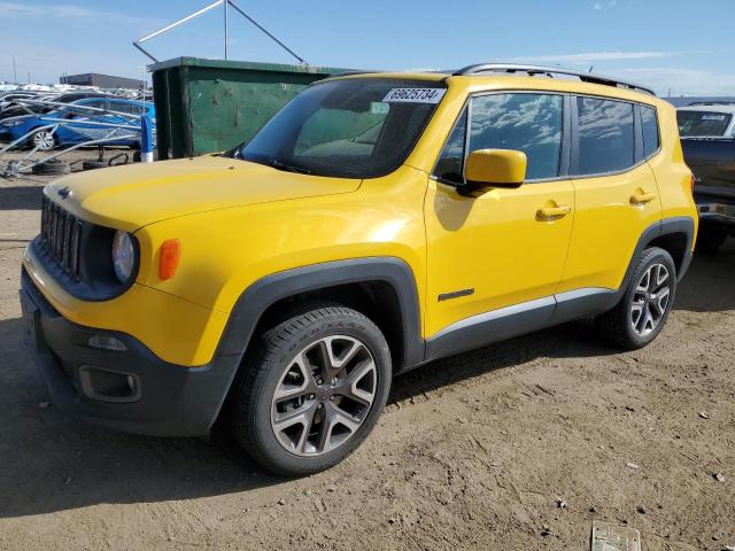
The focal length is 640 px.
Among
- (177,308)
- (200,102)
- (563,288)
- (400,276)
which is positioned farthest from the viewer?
(200,102)

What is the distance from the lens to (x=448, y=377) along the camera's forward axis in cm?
404

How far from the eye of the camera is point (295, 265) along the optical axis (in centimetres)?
260

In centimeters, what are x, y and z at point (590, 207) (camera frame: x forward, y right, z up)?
(380, 132, 41)

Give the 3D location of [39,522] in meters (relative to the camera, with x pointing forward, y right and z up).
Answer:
(2.55, -1.30, -0.98)

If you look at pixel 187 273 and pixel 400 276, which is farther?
pixel 400 276

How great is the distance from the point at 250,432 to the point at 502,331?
156 centimetres

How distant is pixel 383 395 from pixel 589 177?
6.25ft

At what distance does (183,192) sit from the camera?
278cm

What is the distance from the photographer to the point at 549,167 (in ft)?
12.0

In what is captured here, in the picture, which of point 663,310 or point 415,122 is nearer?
point 415,122

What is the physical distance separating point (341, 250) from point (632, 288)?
8.23 ft

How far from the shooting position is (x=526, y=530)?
264 cm

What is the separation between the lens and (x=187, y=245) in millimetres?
2422

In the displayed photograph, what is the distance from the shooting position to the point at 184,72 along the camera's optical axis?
799 centimetres

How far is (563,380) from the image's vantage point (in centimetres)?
410

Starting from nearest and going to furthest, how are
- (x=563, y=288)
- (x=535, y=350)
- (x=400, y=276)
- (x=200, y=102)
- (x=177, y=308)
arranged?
1. (x=177, y=308)
2. (x=400, y=276)
3. (x=563, y=288)
4. (x=535, y=350)
5. (x=200, y=102)

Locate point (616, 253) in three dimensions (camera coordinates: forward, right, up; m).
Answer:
(4.09, 1.59, 0.14)

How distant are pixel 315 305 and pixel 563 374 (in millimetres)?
2111

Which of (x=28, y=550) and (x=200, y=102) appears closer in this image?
(x=28, y=550)

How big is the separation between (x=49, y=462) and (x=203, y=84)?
6.23 meters

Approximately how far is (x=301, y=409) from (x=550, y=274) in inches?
67.3

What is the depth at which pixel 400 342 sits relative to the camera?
10.2 ft
